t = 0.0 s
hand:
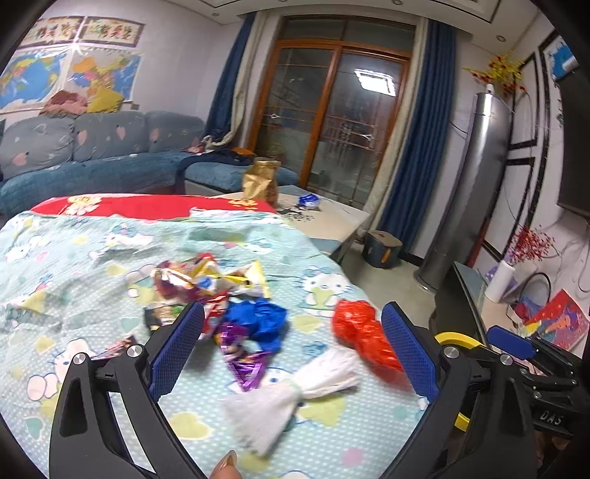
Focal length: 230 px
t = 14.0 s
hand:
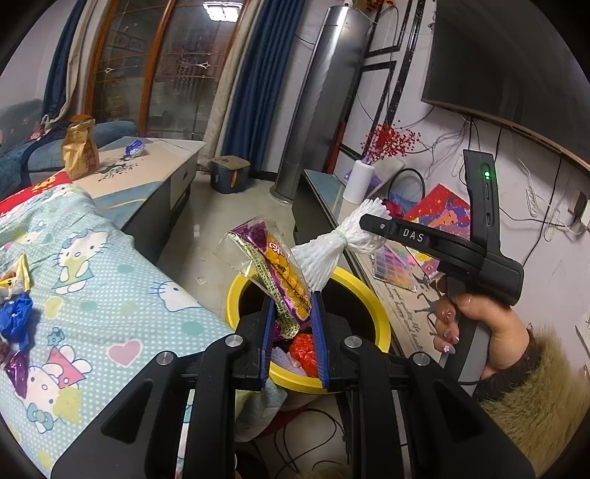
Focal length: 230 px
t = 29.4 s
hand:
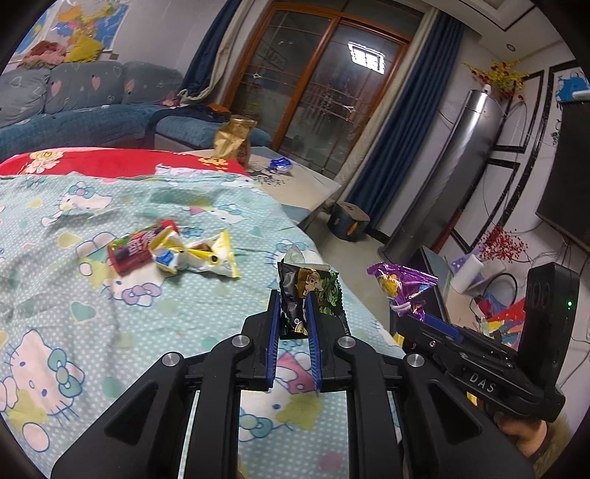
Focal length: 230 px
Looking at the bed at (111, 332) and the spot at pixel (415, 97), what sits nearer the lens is the bed at (111, 332).
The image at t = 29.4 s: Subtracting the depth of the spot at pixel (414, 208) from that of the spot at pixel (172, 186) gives -1.36 meters.
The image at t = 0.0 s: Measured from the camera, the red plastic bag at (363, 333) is 0.23 meters away.
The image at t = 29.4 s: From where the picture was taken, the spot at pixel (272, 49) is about 1.90 meters away.
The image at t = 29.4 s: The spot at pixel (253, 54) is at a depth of 1.97 meters.
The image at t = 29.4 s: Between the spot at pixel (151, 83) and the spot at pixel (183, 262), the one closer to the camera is the spot at pixel (183, 262).
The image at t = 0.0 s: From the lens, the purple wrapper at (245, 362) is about 0.19 meters away.
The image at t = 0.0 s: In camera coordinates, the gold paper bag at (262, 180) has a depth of 1.04 meters.
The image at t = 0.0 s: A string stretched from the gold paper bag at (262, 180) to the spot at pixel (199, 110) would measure 2.68 meters.
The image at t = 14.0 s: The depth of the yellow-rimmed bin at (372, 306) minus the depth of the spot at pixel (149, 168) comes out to -0.45 meters.
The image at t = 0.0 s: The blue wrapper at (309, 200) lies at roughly 1.33 meters from the camera.
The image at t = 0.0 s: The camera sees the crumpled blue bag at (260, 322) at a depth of 0.24 meters.
